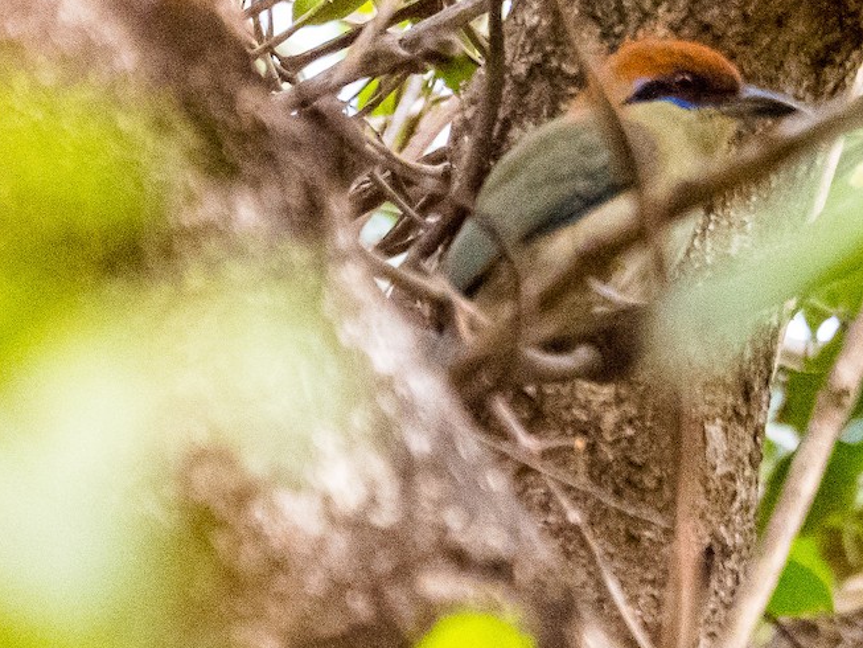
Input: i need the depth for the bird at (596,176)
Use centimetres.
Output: About 82.0 cm from the camera.
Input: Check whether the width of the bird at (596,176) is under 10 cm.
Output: Yes
